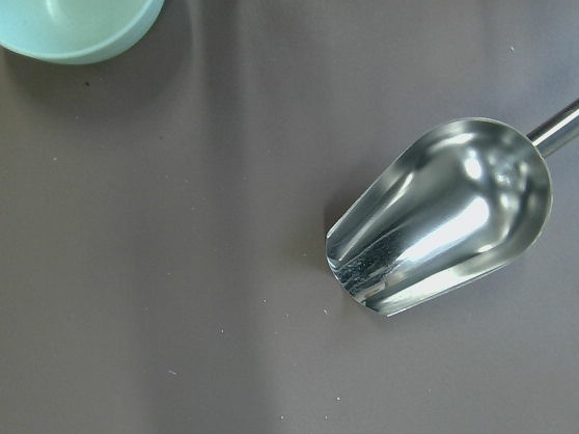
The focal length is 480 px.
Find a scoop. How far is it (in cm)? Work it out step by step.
Pixel: (461, 204)
Edge pixels: (458, 120), (523, 251)
Size in pixels = √((523 - 458)² + (251 - 120)²) = 146 px
Real size ≈ 9.1 cm
Depth = focal length · real size / size in pixels = 480 · 9.1 / 146 = 29.9 cm
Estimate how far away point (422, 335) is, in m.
0.339
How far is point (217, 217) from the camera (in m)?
0.341
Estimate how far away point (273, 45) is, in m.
0.336
